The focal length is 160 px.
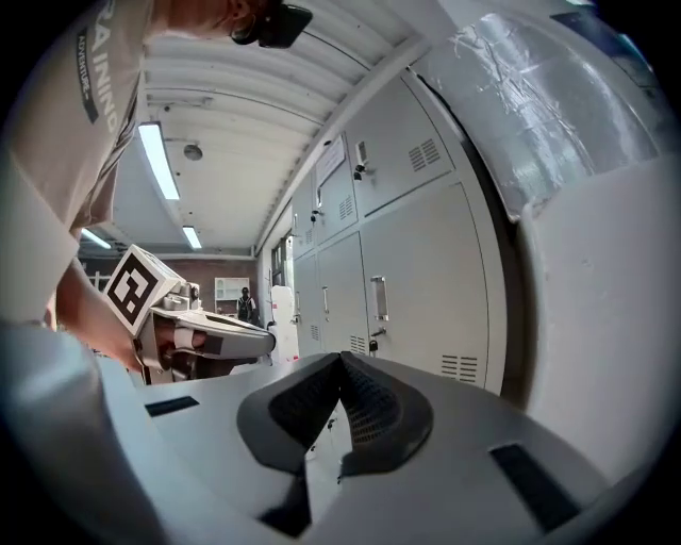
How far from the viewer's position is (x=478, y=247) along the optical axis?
0.23 metres

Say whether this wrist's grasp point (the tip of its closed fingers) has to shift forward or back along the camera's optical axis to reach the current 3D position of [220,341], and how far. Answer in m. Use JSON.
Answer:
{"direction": "forward", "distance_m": 0.027}

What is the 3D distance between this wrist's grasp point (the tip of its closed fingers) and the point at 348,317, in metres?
0.42

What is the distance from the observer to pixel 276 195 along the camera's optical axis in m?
2.41

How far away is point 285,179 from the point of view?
2.09 m

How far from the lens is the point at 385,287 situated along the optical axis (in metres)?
0.39

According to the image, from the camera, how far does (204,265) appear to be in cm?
341.1

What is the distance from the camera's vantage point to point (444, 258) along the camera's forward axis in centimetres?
27.7

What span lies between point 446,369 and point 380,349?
6.78 inches

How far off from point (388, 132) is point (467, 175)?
274mm

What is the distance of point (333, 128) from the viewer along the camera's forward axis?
3.823 feet

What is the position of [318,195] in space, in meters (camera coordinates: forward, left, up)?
(0.681, 0.107, 0.351)

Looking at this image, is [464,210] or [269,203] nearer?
[464,210]

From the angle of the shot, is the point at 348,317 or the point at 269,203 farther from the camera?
the point at 269,203

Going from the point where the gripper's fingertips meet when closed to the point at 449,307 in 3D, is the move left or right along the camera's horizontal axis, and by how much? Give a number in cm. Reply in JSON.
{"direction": "right", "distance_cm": 20.8}

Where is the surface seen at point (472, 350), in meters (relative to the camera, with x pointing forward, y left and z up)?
(0.225, -0.234, -0.139)

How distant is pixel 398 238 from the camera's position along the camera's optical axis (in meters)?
0.36

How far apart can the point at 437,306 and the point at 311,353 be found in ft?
2.18

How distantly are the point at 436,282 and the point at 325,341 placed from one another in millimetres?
504

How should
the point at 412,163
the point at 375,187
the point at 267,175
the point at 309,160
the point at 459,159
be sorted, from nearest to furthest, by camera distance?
the point at 459,159, the point at 412,163, the point at 375,187, the point at 309,160, the point at 267,175

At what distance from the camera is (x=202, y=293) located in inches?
130.77

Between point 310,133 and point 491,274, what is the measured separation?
2.04 metres

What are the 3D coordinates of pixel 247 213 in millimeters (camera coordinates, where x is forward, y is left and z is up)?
(2721, 1820, 1141)

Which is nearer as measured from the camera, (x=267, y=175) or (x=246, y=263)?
(x=267, y=175)

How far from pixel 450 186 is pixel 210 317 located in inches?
17.63

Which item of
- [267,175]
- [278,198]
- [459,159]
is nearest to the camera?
[459,159]

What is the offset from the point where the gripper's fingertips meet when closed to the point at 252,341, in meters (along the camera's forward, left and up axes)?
(0.047, 0.090, -0.021)
